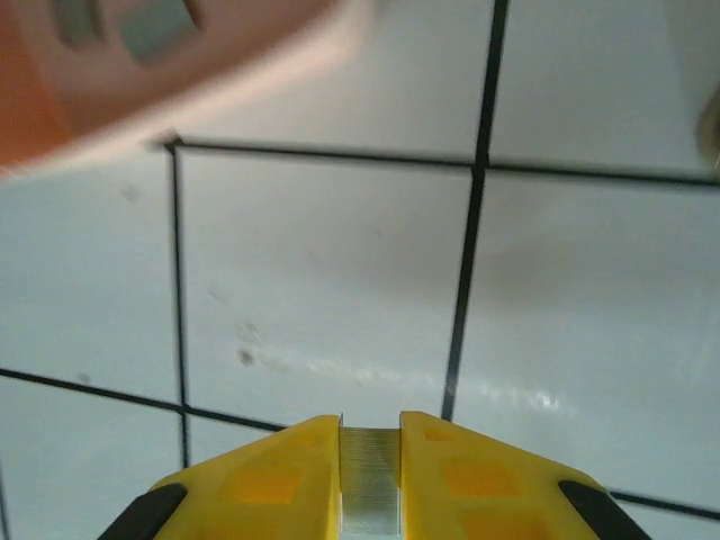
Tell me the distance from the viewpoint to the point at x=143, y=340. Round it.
Maybe 17 centimeters.
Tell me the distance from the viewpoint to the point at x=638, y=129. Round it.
Maybe 12 centimeters.
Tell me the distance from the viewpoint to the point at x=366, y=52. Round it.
Maybe 13 centimeters.
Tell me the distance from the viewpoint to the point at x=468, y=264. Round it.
Maybe 14 centimeters.
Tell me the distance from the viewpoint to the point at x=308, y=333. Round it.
Maybe 15 centimeters.
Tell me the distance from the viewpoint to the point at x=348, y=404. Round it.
Maybe 16 centimeters.
